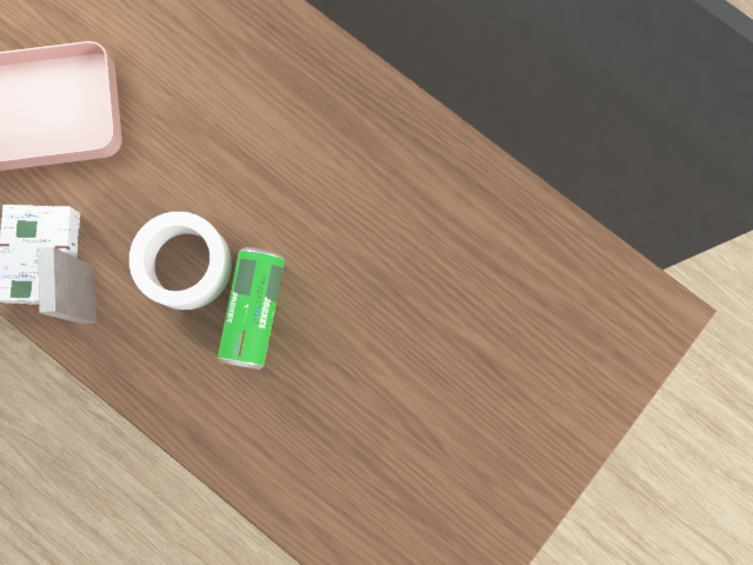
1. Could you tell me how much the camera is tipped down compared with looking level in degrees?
approximately 82°
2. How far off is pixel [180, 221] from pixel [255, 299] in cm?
approximately 12.6 cm
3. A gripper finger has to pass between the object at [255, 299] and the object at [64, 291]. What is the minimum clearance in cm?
approximately 15.5 cm
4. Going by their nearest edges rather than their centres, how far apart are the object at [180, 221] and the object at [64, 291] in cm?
approximately 5.5 cm
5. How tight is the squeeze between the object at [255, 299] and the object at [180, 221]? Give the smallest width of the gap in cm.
approximately 1.1 cm
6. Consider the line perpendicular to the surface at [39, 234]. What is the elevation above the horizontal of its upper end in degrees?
approximately 90°
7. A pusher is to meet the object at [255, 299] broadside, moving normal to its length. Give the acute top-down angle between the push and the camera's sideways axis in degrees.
approximately 9°
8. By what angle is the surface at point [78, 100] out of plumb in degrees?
approximately 90°
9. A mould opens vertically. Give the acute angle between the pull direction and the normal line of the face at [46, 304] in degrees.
approximately 1°
